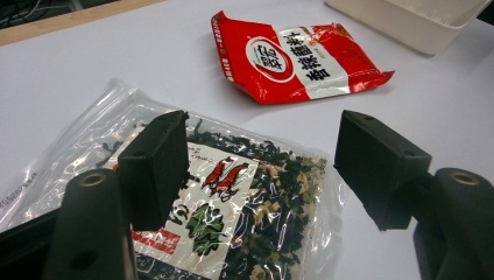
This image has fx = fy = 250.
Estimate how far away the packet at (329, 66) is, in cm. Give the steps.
True size ≈ 22.3 cm
Edge pixels: (219, 55), (393, 73)
Size in the image = √((393 − 219)² + (73 − 55)²) = 175 px
Distance = focal length × true size / size in the image = 250 × 22.3 / 175 = 31.9 cm
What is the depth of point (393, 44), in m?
0.402
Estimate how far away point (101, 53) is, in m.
0.324
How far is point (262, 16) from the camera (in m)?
0.415
